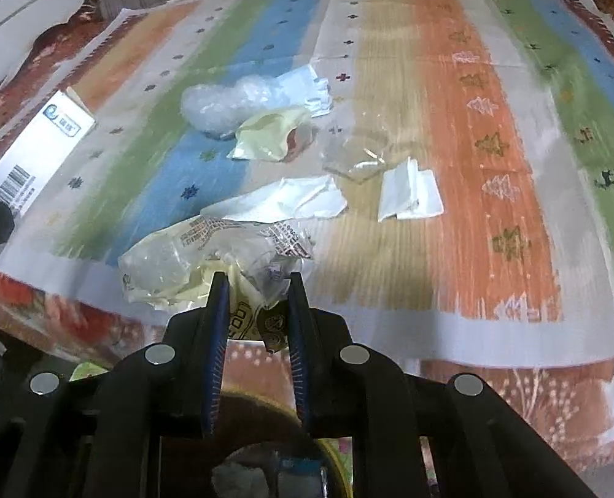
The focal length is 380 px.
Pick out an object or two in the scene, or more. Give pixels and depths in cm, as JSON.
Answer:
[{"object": "crumpled plastic wrapper", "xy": [210, 259], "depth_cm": 11.9}, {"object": "striped bedspread", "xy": [462, 149], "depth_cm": 38.9}]

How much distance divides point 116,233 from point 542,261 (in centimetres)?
43.3

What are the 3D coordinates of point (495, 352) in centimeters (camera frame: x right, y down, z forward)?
(14.7, 8.4, 26.1)

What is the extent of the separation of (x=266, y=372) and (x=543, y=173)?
345 mm

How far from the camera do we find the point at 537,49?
1.608ft

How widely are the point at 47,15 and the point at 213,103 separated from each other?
116.7 centimetres

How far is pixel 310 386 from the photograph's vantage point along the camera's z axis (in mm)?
77

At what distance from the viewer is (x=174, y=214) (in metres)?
0.387

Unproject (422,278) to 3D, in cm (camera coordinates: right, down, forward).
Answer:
(9.5, 2.6, 30.3)

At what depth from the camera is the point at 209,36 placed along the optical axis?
66.5cm

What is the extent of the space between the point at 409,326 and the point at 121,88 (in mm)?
629

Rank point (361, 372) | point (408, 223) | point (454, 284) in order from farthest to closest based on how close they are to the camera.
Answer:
point (408, 223)
point (454, 284)
point (361, 372)

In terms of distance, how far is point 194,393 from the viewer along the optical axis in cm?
7.2

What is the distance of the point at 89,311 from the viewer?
0.335 m

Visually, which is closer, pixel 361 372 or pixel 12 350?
pixel 361 372

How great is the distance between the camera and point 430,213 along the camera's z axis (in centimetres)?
33.2

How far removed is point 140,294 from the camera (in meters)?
0.124

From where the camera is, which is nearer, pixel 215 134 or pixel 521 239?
pixel 521 239
